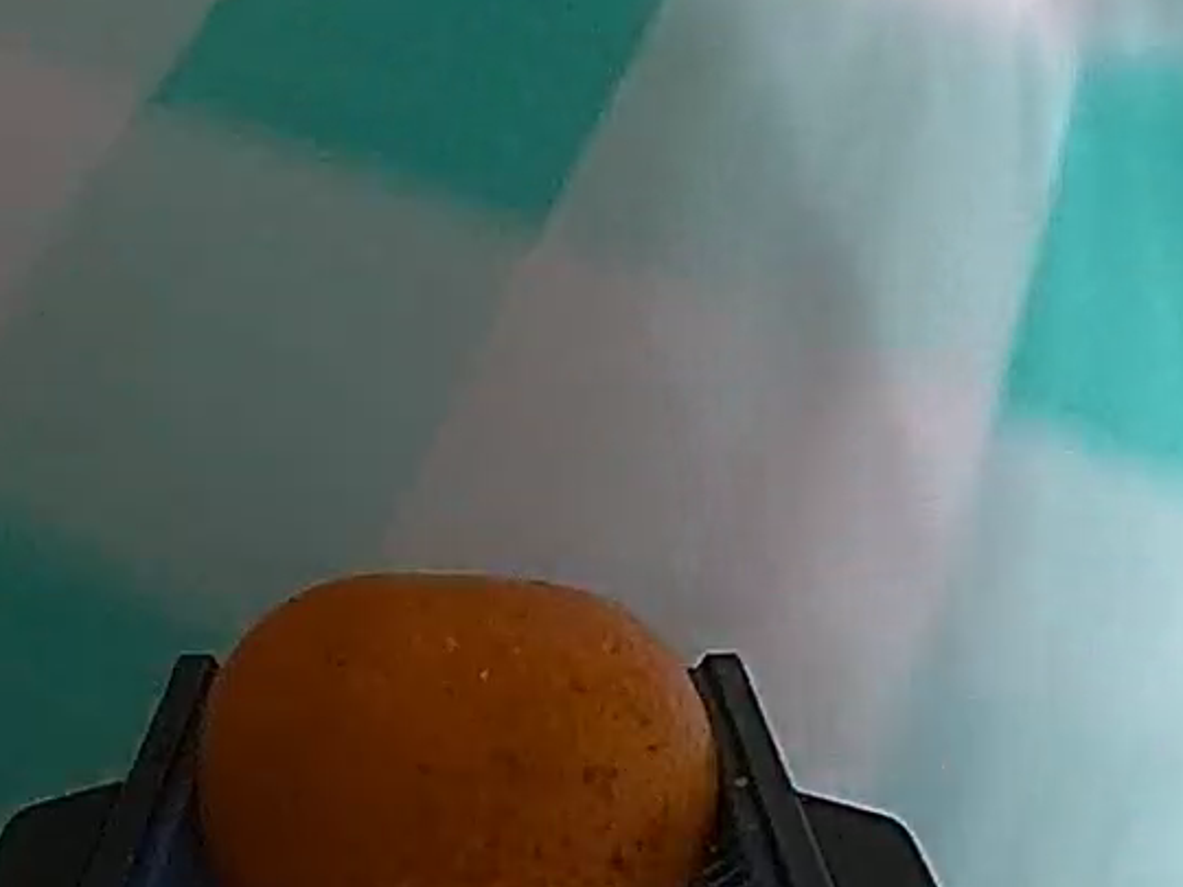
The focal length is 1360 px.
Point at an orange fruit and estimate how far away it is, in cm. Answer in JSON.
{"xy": [456, 785], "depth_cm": 9.7}
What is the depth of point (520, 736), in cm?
9.9
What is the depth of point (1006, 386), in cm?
15.2
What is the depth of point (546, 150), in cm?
17.2
